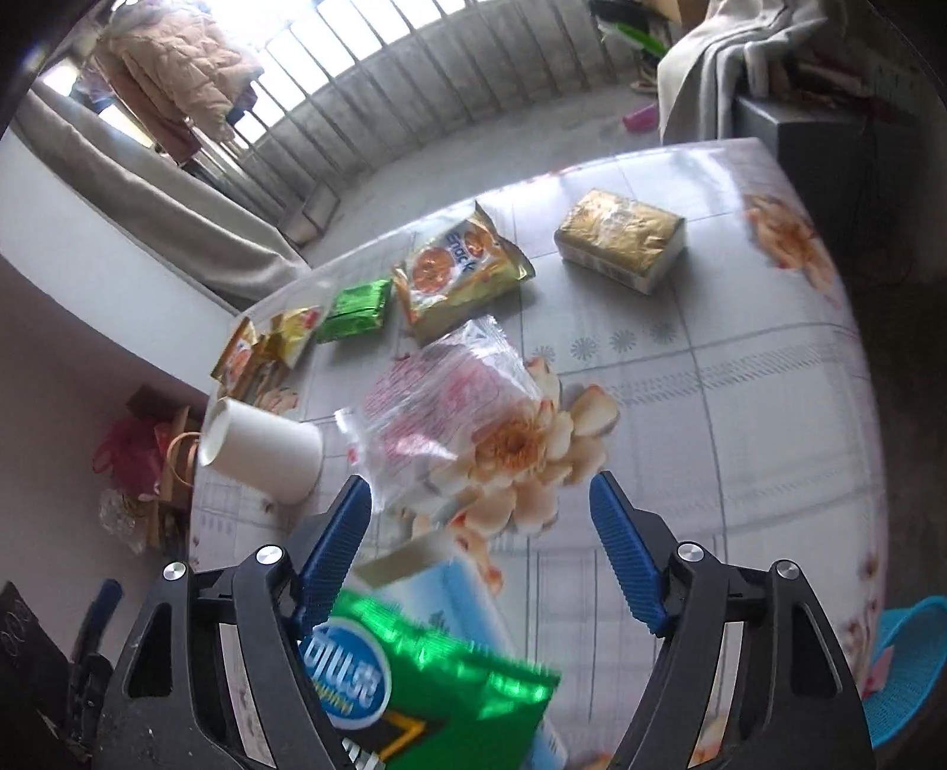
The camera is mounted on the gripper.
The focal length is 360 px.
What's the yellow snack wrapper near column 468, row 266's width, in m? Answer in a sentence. To fit around the yellow snack wrapper near column 468, row 266, the fingers should spread 0.083 m.
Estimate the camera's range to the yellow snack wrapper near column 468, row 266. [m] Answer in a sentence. The depth at the yellow snack wrapper near column 468, row 266 is 0.229 m.
